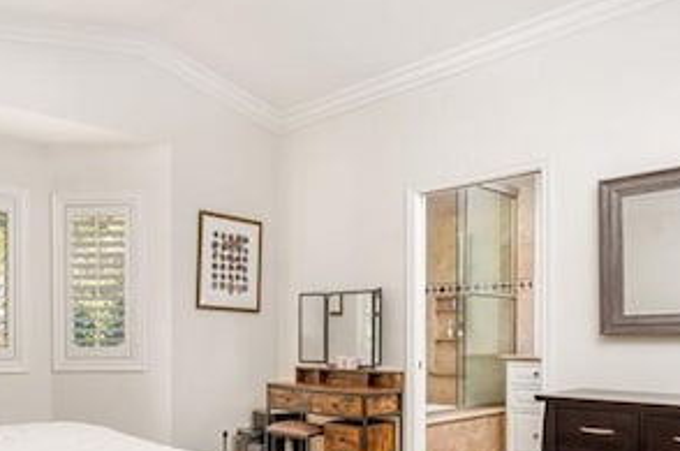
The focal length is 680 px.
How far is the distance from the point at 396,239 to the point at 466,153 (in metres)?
0.69

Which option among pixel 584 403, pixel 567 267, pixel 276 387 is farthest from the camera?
pixel 276 387

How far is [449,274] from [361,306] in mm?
1953

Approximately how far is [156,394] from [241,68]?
2.29 metres

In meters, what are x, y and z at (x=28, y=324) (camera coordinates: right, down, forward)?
(-2.07, 0.65, 4.21)

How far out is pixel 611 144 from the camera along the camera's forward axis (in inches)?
151

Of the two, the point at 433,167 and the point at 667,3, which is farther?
the point at 433,167

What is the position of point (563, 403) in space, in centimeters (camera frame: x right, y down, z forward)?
(103, 85, 328)

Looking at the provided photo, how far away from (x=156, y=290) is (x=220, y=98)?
147 centimetres

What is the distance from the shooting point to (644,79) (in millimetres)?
3776

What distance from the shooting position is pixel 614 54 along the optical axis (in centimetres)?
388

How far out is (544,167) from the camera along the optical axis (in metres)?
4.03

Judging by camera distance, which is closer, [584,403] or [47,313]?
[584,403]

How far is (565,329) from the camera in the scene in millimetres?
3837

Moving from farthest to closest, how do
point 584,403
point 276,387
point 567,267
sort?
point 276,387, point 567,267, point 584,403

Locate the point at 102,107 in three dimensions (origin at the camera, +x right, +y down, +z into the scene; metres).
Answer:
(-1.47, -0.72, 4.15)

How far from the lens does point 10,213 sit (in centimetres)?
424

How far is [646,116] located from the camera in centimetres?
374

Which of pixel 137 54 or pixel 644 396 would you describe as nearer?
pixel 644 396

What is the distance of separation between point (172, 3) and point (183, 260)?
1581mm

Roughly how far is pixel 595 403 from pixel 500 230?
12.0 feet

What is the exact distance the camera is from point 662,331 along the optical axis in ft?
11.5

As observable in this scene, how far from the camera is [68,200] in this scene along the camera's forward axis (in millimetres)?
4470
